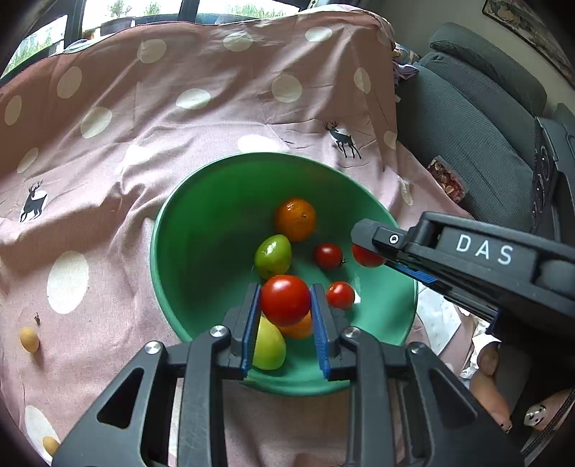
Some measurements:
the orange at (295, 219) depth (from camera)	21.5 cm.
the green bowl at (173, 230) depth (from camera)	14.5 cm.
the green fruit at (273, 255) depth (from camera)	19.0 cm.
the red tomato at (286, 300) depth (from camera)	10.8 cm.
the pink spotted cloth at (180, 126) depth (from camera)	30.8 cm.
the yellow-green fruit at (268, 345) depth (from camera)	14.1 cm.
